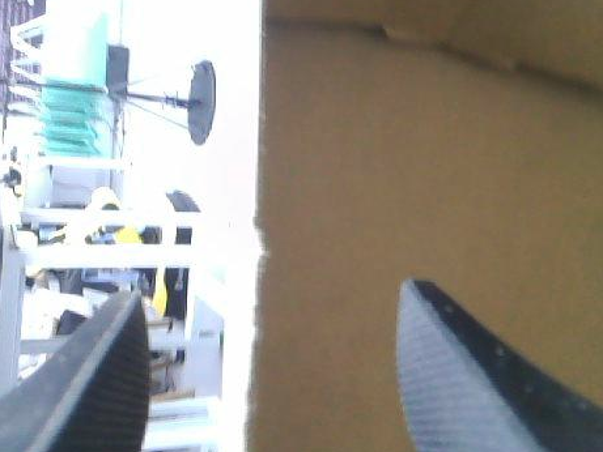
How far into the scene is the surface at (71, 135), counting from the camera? The surface at (71, 135) lies at roughly 380.7 cm from the camera.
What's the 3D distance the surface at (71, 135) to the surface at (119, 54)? The 3D distance between the surface at (71, 135) and the surface at (119, 54) comes to 85.7 cm.
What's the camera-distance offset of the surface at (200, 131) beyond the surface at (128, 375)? Along the optical axis, the surface at (200, 131) lies beyond the surface at (128, 375) by 354.7 cm.
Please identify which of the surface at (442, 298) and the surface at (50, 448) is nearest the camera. Looking at the surface at (442, 298) and the surface at (50, 448), the camera sits closer to the surface at (50, 448).
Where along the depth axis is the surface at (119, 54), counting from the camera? Relative to the camera, the surface at (119, 54) sits at a depth of 435.4 cm.
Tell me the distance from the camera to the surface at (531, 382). As far as I can tell, the surface at (531, 382) is 8.6 cm from the camera.
